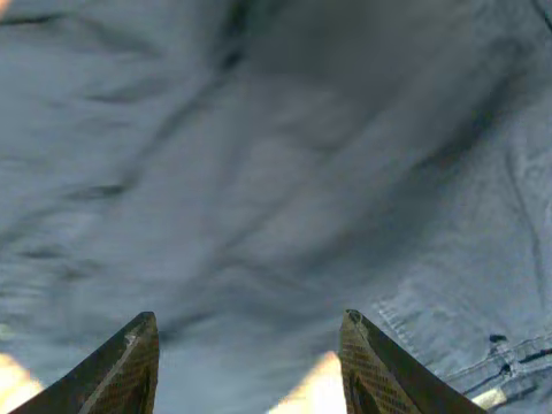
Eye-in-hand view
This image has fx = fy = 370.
How far ahead of the fingertips, along the approach axis, is the navy fabric at <244, 167>?
(a) 0.50 m (b) 0.24 m (c) 1.03 m (d) 2.12 m
(b) 0.24 m
